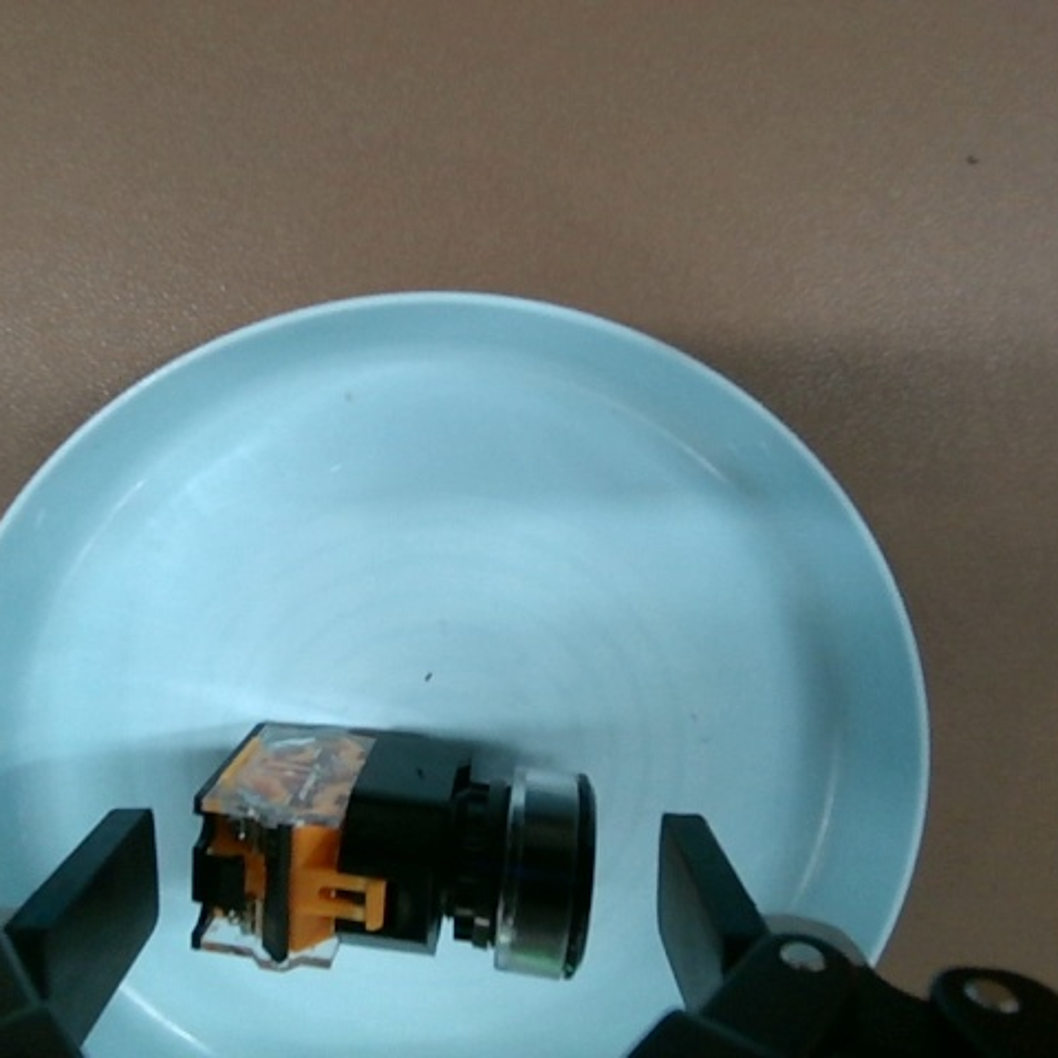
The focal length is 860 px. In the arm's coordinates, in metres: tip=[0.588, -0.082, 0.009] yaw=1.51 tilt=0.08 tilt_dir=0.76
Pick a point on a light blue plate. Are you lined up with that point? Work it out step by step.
Light blue plate: pixel (408, 508)
Where the gripper would land: (407, 861)
Offset right in the picture ≈ 0.002 m
Offset up in the picture ≈ 0.067 m
Picture right, in the arm's axes = (cos(yaw), sin(yaw)) = (cos(1.51), sin(1.51)) = (0.061, 0.998)
Picture up, in the arm's axes = (-sin(yaw), cos(yaw)) = (-0.998, 0.061)
Move = offset right · picture right + offset up · picture up = 0.002 · (0.061, 0.998) + 0.067 · (-0.998, 0.061) = (-0.067, 0.006) m
Goal = tip + move = (0.588, -0.082) + (-0.067, 0.006) = (0.521, -0.076) m
Distance to move = √((-0.067)² + 0.006²) = 0.067 m
Lined up (within 0.02 m)? 0.067 ≥ 0.02, so no
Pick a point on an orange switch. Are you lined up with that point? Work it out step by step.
Orange switch: pixel (386, 851)
Where the gripper would land: (407, 861)
Offset right in the picture ≈ -0.003 m
Offset up in the picture ≈ 0.014 m
Picture right, in the arm's axes = (cos(yaw), sin(yaw)) = (cos(1.51), sin(1.51)) = (0.061, 0.998)
Picture up, in the arm's axes = (-sin(yaw), cos(yaw)) = (-0.998, 0.061)
Move = offset right · picture right + offset up · picture up = -0.003 · (0.061, 0.998) + 0.014 · (-0.998, 0.061) = (-0.014, -0.002) m
Goal = tip + move = (0.588, -0.082) + (-0.014, -0.002) = (0.574, -0.084) m
Distance to move = √((-0.014)² + (-0.002)²) = 0.014 m
Lined up (within 0.02 m)? 0.014 < 0.02, so yes
